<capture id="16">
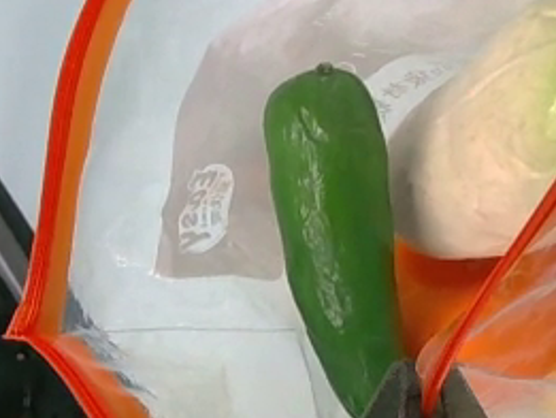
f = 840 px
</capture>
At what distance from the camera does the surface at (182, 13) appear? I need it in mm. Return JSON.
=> {"estimate_mm": 528}
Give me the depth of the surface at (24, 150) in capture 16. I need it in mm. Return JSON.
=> {"estimate_mm": 644}
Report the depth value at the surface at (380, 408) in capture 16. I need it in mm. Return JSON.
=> {"estimate_mm": 113}
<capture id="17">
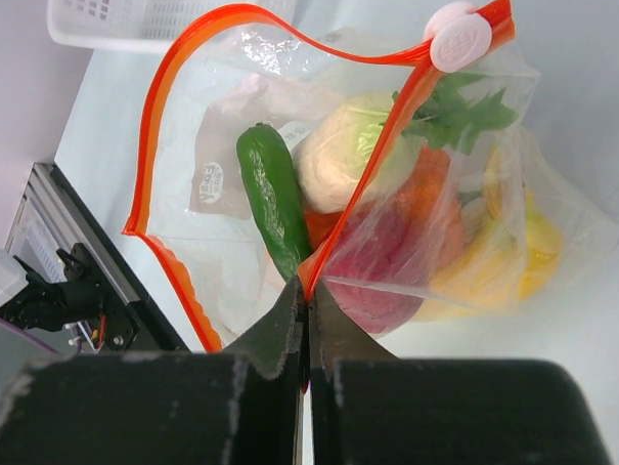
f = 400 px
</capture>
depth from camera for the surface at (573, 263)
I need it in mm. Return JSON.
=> {"estimate_mm": 290}
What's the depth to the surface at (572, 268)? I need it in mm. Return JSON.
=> {"estimate_mm": 291}
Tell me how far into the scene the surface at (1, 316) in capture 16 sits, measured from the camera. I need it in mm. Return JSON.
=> {"estimate_mm": 635}
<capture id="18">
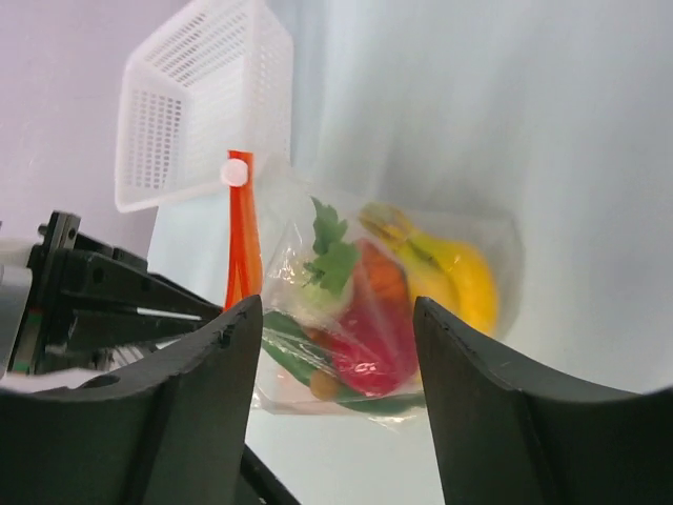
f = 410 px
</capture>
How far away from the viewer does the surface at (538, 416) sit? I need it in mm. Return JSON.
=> {"estimate_mm": 55}
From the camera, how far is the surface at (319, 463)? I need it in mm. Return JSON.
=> {"estimate_mm": 475}
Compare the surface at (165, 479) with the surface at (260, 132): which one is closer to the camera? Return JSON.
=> {"estimate": "surface at (165, 479)"}
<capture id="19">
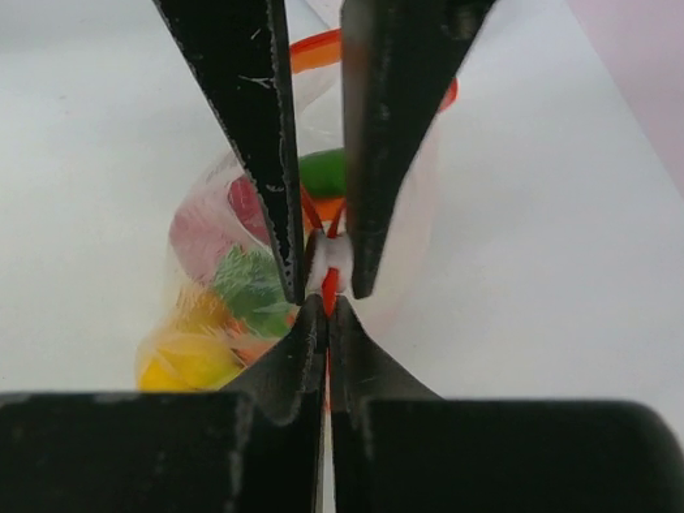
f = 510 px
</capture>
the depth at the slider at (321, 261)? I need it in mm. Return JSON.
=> {"estimate_mm": 140}
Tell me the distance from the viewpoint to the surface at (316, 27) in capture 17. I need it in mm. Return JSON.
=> {"estimate_mm": 417}
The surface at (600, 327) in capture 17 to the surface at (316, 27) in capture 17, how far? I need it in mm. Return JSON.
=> {"estimate_mm": 379}
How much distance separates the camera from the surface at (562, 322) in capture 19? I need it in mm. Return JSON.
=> {"estimate_mm": 469}
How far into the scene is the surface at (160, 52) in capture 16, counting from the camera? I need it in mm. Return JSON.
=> {"estimate_mm": 540}
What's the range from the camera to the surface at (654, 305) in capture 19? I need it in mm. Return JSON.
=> {"estimate_mm": 507}
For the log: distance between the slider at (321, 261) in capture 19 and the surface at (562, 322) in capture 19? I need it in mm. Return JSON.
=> {"estimate_mm": 396}
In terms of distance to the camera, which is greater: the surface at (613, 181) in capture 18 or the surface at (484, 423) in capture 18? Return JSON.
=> {"estimate": "surface at (613, 181) in capture 18"}
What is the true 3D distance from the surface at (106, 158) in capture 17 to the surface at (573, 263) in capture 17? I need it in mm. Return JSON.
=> {"estimate_mm": 614}
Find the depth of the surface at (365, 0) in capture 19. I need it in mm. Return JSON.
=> {"estimate_mm": 100}
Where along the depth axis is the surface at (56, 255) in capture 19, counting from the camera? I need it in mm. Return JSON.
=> {"estimate_mm": 365}
